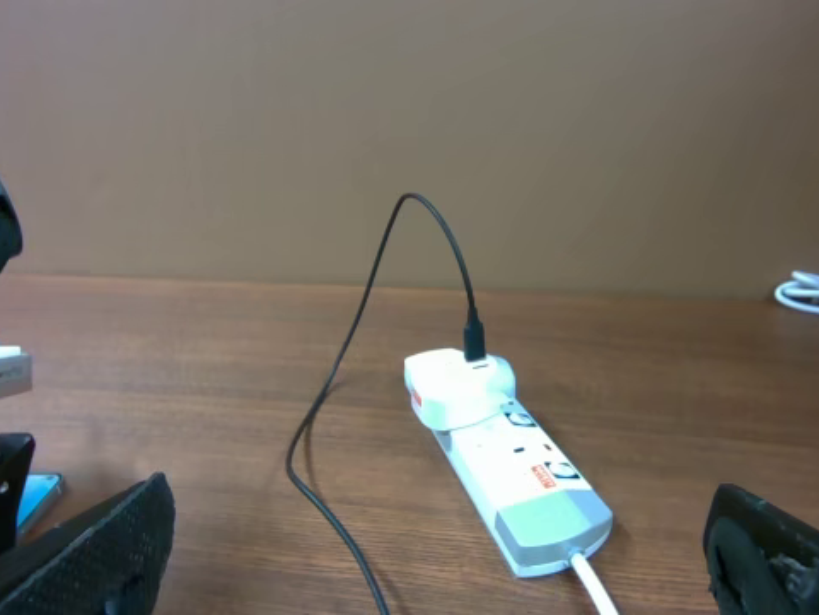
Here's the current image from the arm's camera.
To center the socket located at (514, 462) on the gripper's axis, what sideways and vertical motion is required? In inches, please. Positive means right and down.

1.8, 6.2

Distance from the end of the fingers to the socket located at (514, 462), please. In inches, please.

10.2

